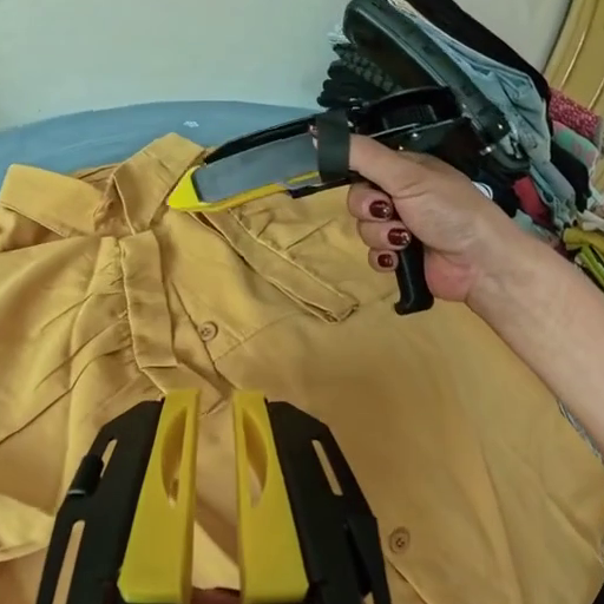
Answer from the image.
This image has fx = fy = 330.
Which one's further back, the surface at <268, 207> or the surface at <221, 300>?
The surface at <268, 207>.
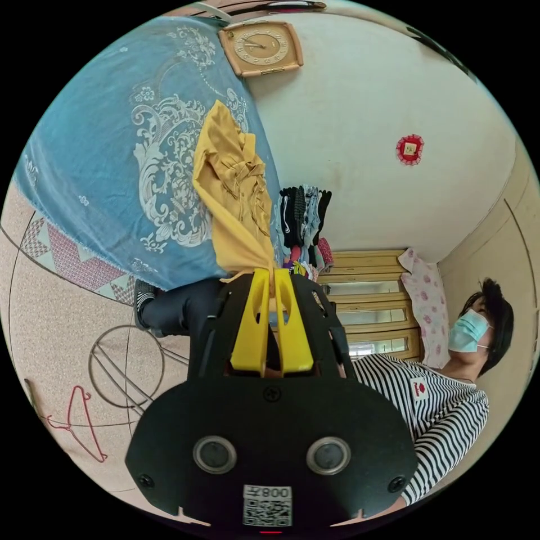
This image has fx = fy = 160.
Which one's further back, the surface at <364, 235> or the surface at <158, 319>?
The surface at <364, 235>.
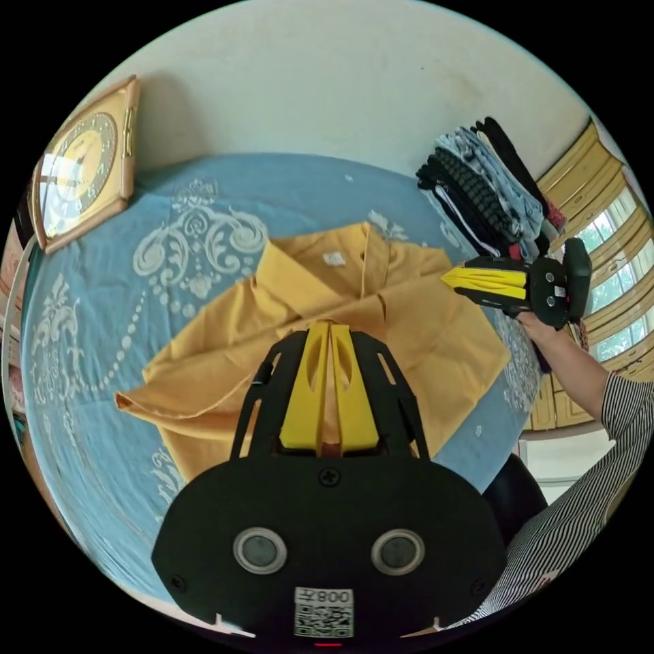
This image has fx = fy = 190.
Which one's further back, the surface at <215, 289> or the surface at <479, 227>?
The surface at <479, 227>.
